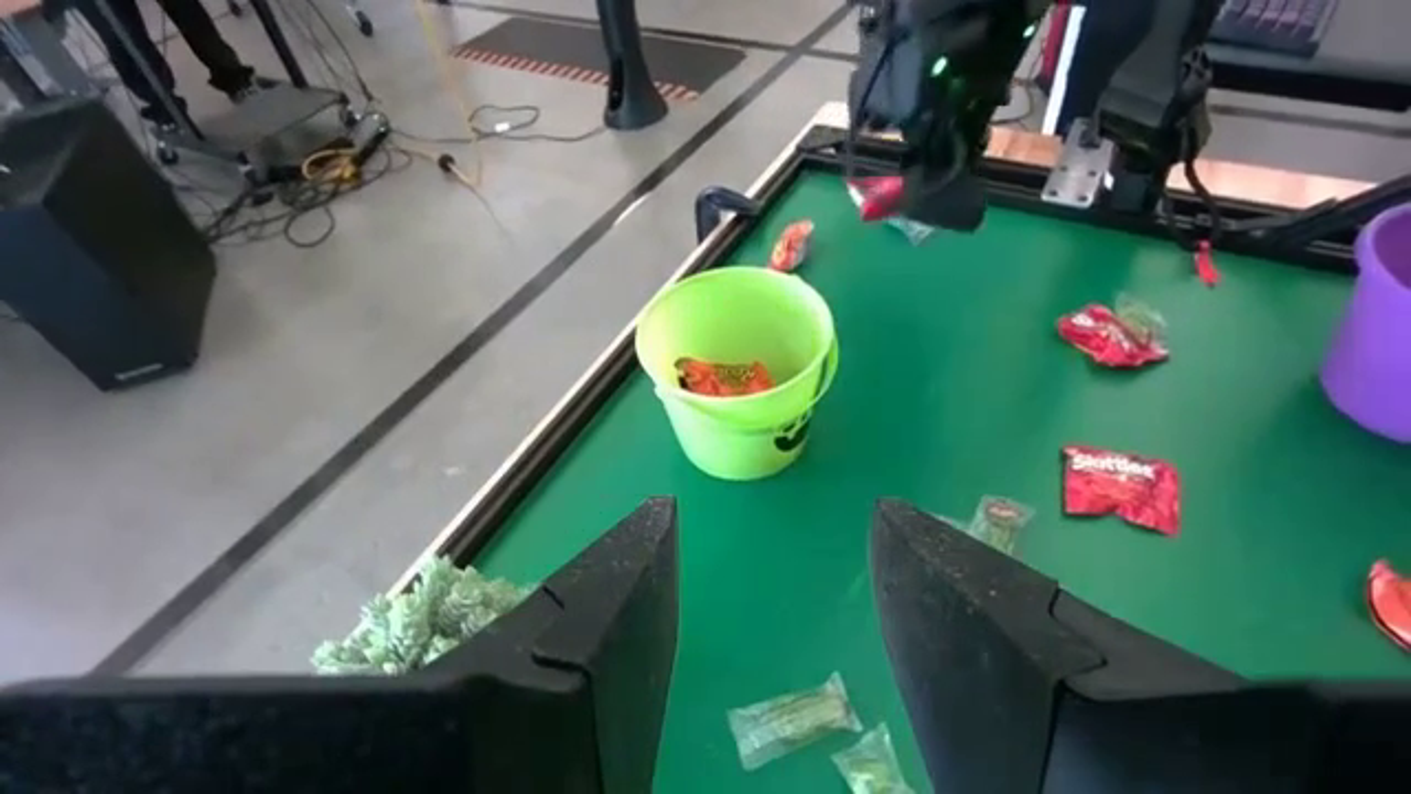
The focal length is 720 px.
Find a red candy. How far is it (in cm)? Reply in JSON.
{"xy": [1118, 484], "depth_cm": 53.1}
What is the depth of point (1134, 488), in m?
0.528
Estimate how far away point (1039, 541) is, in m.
0.516
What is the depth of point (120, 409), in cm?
199.4
